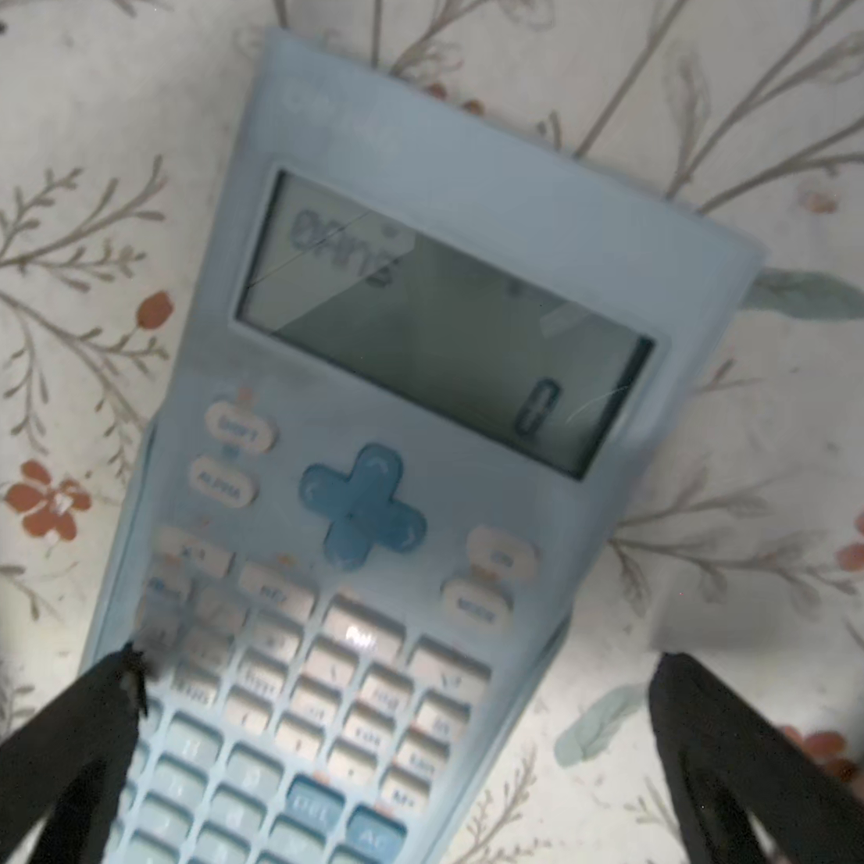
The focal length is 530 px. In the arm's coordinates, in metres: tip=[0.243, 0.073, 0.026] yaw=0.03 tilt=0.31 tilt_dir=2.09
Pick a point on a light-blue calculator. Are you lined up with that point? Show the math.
Light-blue calculator: at (408, 414)
Spot straight below the gripper: (397, 683)
Error right in the picture ≈ 0.002 m
Error up in the picture ≈ 0.047 m
Picture right, in the arm's axes = (cos(yaw), sin(yaw)) = (cos(0.03), sin(0.03)) = (1.000, 0.030)
Picture up, in the arm's axes = (-sin(yaw), cos(yaw)) = (-0.030, 1.000)
Move = error right * picture right + error up * picture up = 0.002 * (1.000, 0.030) + 0.047 * (-0.030, 1.000) = (0.001, 0.047) m
New position = tip + move = (0.243, 0.073) + (0.001, 0.047) = (0.244, 0.120) m
Length of the move = sqrt(0.001^2 + 0.047^2) = 0.047 m
Lined up (within 0.02 m)? 0.047 >= 0.02, so no
